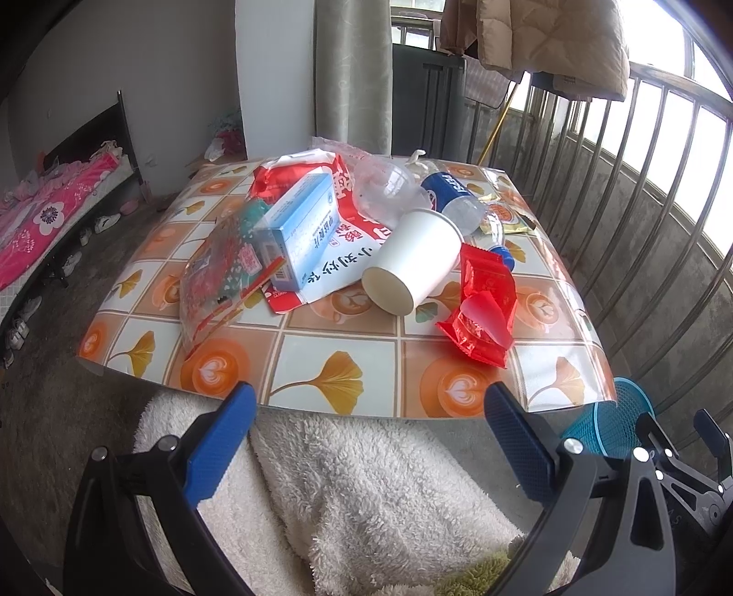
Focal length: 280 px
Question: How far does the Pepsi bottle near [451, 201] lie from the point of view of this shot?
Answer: 28.8 cm.

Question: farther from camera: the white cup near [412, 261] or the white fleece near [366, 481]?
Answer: That's the white cup.

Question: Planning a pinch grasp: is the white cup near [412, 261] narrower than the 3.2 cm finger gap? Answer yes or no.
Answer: no

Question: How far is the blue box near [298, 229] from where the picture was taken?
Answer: Roughly 23.1 cm.

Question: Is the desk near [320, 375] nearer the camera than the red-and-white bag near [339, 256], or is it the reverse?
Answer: The desk, it seems.

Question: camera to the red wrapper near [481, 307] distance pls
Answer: Close to 21.7 cm.

